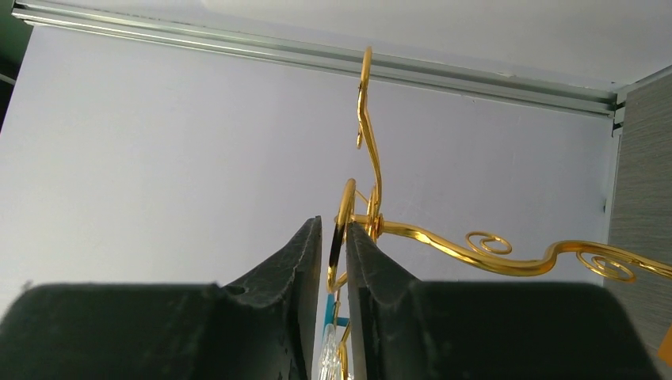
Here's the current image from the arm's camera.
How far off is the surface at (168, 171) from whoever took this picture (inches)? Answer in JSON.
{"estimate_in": 21.6}

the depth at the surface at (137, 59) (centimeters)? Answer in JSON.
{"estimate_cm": 56.4}

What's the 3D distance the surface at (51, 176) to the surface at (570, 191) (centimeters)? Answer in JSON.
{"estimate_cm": 82.7}

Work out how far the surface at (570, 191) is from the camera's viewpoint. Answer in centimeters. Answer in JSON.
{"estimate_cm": 52.4}

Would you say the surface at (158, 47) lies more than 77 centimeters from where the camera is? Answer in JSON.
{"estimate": false}

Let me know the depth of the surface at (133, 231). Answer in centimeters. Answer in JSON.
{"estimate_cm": 54.1}

